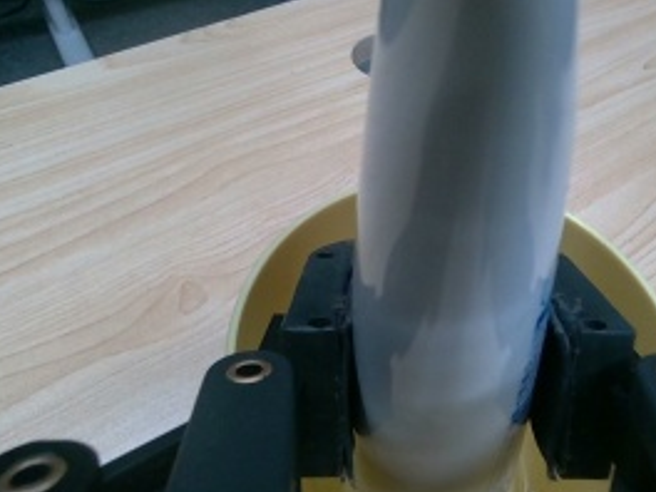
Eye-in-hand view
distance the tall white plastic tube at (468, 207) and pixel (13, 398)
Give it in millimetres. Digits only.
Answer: 200
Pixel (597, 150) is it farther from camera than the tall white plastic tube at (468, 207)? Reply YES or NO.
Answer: YES
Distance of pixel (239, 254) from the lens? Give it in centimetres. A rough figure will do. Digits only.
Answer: 24
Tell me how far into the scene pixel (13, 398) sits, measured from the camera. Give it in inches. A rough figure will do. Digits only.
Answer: 8
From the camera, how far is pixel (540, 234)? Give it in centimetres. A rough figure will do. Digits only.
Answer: 6
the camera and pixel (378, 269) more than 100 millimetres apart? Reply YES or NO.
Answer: NO
